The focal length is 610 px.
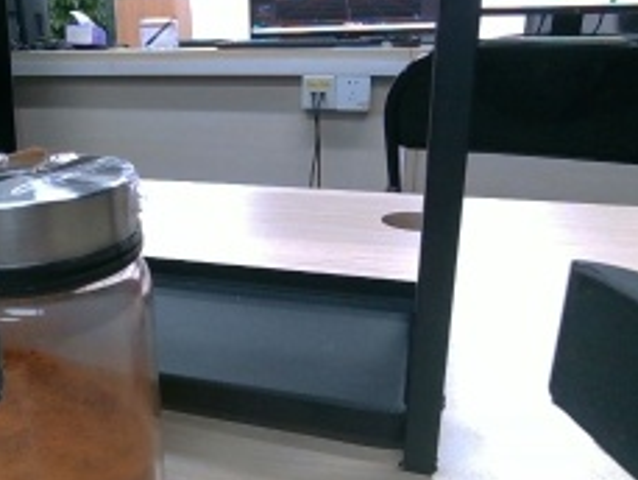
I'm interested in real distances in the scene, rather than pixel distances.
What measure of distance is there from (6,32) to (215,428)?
1.500 meters

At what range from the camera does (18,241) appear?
139mm

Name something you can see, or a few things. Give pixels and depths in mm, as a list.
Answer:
- orange jar (48, 372): 149 mm

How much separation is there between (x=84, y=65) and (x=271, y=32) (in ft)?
2.011

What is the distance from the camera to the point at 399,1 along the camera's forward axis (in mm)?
1908

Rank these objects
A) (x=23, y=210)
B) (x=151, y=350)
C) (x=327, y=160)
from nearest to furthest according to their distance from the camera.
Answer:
(x=23, y=210) → (x=151, y=350) → (x=327, y=160)

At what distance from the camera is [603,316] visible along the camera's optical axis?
10.6cm

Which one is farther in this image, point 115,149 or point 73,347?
point 115,149

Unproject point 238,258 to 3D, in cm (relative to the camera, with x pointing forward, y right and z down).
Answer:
(46.8, -6.4, 1.4)

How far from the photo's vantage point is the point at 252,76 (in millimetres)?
1705

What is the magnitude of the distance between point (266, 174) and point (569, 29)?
95.1 cm

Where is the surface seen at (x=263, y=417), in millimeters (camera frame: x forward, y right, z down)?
(261, -25, 77)

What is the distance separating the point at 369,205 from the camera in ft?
2.058

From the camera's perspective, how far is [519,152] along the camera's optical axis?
1085 millimetres

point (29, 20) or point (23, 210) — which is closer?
point (23, 210)

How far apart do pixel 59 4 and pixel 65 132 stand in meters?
1.987

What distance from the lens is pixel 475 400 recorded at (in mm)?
295

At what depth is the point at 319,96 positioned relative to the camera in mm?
1683
